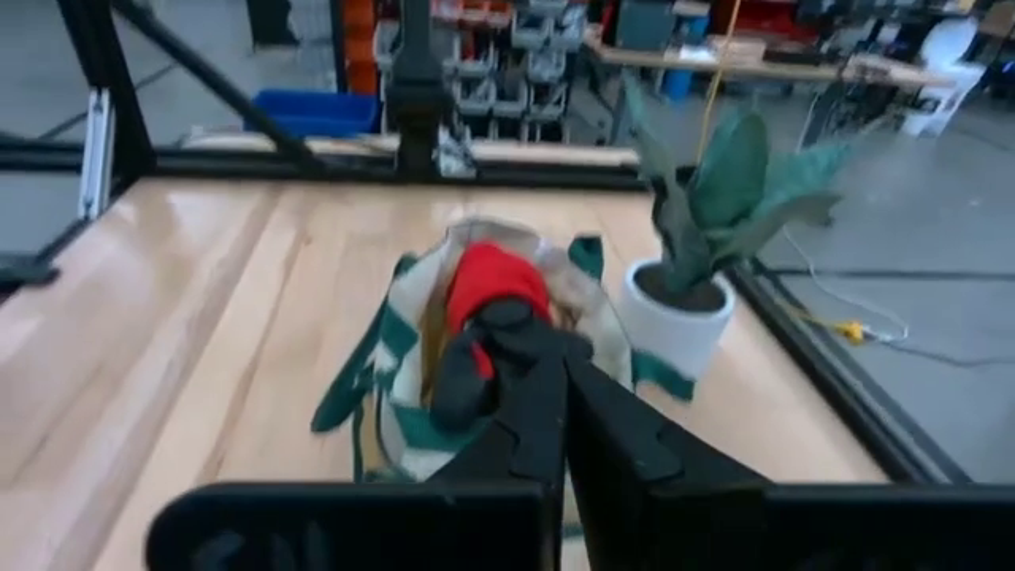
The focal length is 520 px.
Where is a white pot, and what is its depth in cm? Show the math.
Location: (674, 333)
Opposite edges: (622, 289), (720, 335)
Size in the image = √((720 - 622)² + (335 - 289)²) = 108 px
True size ≈ 9.0 cm
Distance from the camera = focal length · true size / size in the image = 520 · 9.0 / 108 = 43.3 cm
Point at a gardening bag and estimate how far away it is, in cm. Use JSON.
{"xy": [403, 449], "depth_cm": 23.4}
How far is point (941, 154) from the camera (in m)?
3.96
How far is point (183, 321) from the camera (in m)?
0.46
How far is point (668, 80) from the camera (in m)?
3.99
